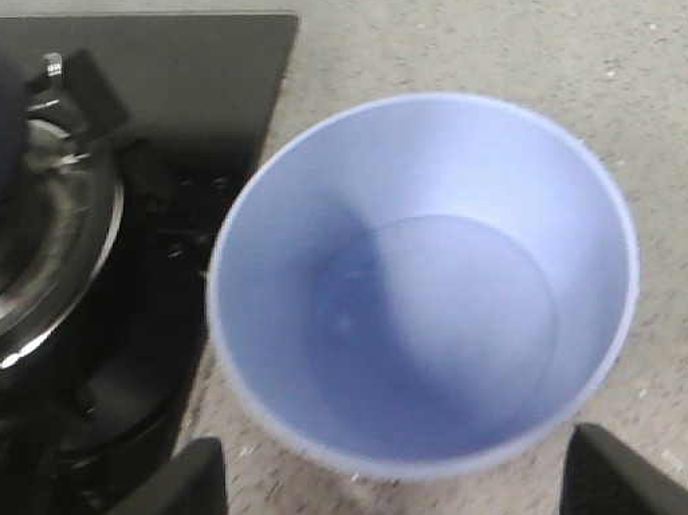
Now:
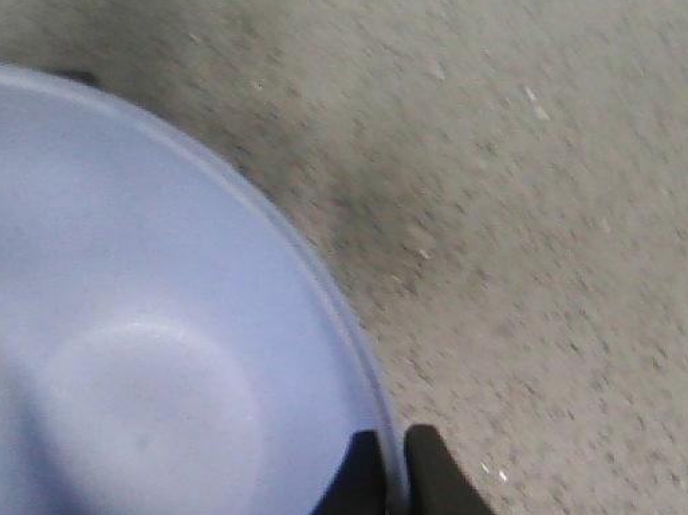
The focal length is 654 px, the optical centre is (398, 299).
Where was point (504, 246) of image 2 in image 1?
[631, 135]
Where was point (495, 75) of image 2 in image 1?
[623, 18]
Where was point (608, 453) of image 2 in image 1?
out of view
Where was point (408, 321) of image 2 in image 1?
hidden
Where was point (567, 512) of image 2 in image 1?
out of view
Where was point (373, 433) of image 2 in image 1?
on the gripper
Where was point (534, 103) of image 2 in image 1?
[658, 36]
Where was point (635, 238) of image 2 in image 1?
out of view
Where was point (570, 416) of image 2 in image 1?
out of view
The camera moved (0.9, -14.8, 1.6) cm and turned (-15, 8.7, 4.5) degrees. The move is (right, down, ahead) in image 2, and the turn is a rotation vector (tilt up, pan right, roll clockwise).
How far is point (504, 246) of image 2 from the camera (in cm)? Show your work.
Same point in image 1: (631, 135)
Lens distortion: small
Without the rotation = (631, 135) rotated by (15, -8.7, -4.5) degrees = (521, -69)
Shift in y = -69 - 246 = -315 px
Pixels from centre = -69 - 299 = -368 px
Depth = (focal length × move down - pixels from centre × move ahead) / shift = (654 × (-14.8) - (-368) × 1.6) / (-315) = (-9679.2 - (-588.8)) / (-315) = -9090.4 / (-315) = 28.9 cm
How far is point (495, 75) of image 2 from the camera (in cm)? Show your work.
Same point in image 1: (623, 18)
Lens distortion: small
Without the rotation = (623, 18) rotated by (15, -8.7, -4.5) degrees = (512, -215)
Shift in y = -215 - 75 = -290 px
Pixels from centre = -215 - 299 = -514 px
Depth = (focal length × move down - pixels from centre × move ahead) / shift = (654 × (-14.8) - (-514) × 1.6) / (-290) = (-9679.2 - (-822.4)) / (-290) = -8856.8 / (-290) = 30.5 cm
